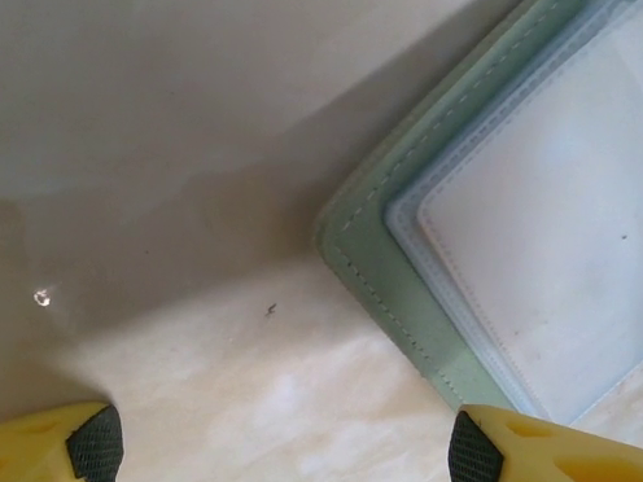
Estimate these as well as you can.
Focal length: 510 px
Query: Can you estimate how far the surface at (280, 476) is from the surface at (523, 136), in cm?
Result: 9.1
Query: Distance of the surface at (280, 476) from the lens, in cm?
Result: 11.9
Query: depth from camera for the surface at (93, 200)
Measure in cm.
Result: 7.0
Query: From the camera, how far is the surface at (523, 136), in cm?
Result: 9.9
